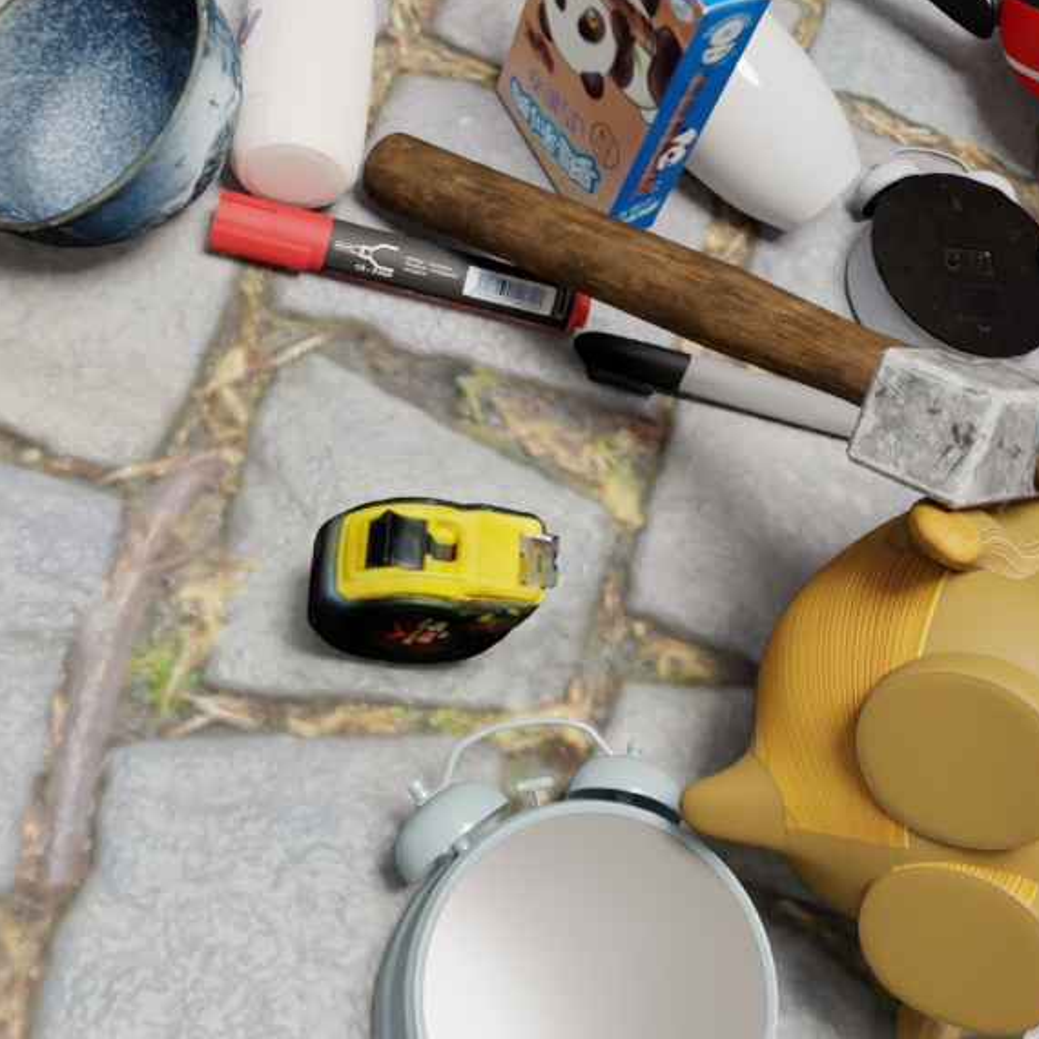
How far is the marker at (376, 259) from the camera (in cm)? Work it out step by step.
Edges: (212, 218), (590, 310)
Actual size across the line of sight ≈ 15.0 cm
Apparent size = √((590 − 212)² + (310 − 218)²) = 389 px
Focal length ≈ 1670 px
Distance from the camera = focal length × actual size / apparent size = 1670 × 15.0 / 389 = 64.4 cm
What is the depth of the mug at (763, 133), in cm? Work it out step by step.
Edges: (806, 51), (727, 203)
Actual size across the line of sight ≈ 7.5 cm
Apparent size = √((806 − 727)² + (203 − 51)²) = 171 px
Distance from the camera = focal length × actual size / apparent size = 1670 × 7.5 / 171 = 73.2 cm
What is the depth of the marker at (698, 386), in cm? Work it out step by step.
Edges: (575, 353), (860, 417)
Actual size across the line of sight ≈ 11.8 cm
Apparent size = √((860 − 575)² + (417 − 353)²) = 292 px
Distance from the camera = focal length × actual size / apparent size = 1670 × 11.8 / 292 = 67.5 cm
